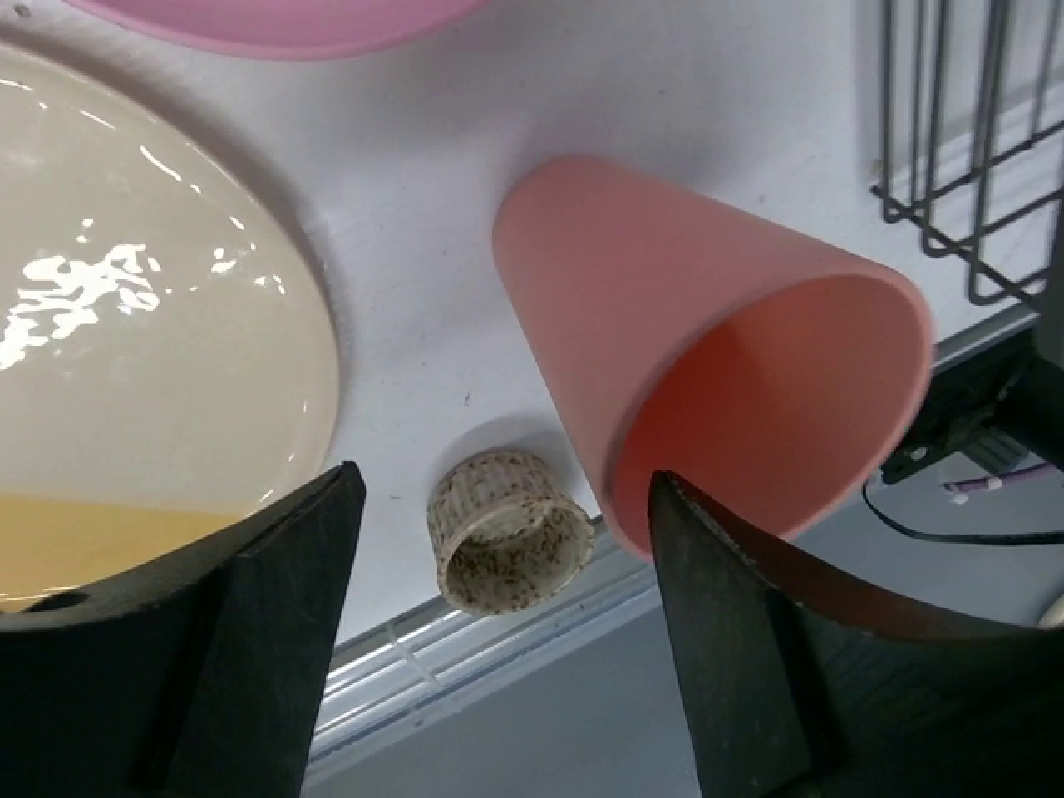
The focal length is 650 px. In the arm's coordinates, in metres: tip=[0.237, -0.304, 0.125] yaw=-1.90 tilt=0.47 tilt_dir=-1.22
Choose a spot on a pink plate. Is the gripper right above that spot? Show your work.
Pink plate: at (253, 29)
Where the gripper would land: (402, 290)
Gap right in the picture ≈ -0.034 m
Gap up in the picture ≈ 0.084 m
Picture right, in the arm's axes = (cos(yaw), sin(yaw)) = (cos(-1.90), sin(-1.90)) = (-0.323, -0.946)
Picture up, in the arm's axes = (-sin(yaw), cos(yaw)) = (0.946, -0.323)
Move = gap right · picture right + gap up · picture up = -0.034 · (-0.323, -0.946) + 0.084 · (0.946, -0.323) = (0.090, 0.005) m
Target = tip + move = (0.237, -0.304) + (0.090, 0.005) = (0.327, -0.299) m
Length of the move = √(0.090² + 0.005²) = 0.090 m
Lined up (within 0.02 m)? 0.090 ≥ 0.02, so no
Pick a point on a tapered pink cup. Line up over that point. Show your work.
Tapered pink cup: at (715, 348)
Where the gripper would land: (402, 290)
Gap right in the picture ≈ 0.090 m
Gap up in the picture ≈ -0.007 m
Picture right, in the arm's axes = (cos(yaw), sin(yaw)) = (cos(-1.90), sin(-1.90)) = (-0.323, -0.946)
Picture up, in the arm's axes = (-sin(yaw), cos(yaw)) = (0.946, -0.323)
Move = gap right · picture right + gap up · picture up = 0.090 · (-0.323, -0.946) + (-0.007) · (0.946, -0.323) = (-0.036, -0.083) m
Target = tip + move = (0.237, -0.304) + (-0.036, -0.083) = (0.201, -0.387) m
Length of the move = √((-0.036)² + (-0.083)²) = 0.090 m
Lined up to begin with (within 0.02 m)? 0.090 ≥ 0.02, so no
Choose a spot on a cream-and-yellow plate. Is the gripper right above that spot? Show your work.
Cream-and-yellow plate: at (172, 374)
Where the gripper would land: (402, 290)
Gap right in the picture ≈ -0.082 m
Gap up in the picture ≈ -0.017 m
Picture right, in the arm's axes = (cos(yaw), sin(yaw)) = (cos(-1.90), sin(-1.90)) = (-0.323, -0.946)
Picture up, in the arm's axes = (-sin(yaw), cos(yaw)) = (0.946, -0.323)
Move = gap right · picture right + gap up · picture up = -0.082 · (-0.323, -0.946) + (-0.017) · (0.946, -0.323) = (0.010, 0.083) m
Target = tip + move = (0.237, -0.304) + (0.010, 0.083) = (0.247, -0.221) m
Length of the move = √(0.010² + 0.083²) = 0.084 m
Lined up (within 0.02 m)? 0.084 ≥ 0.02, so no
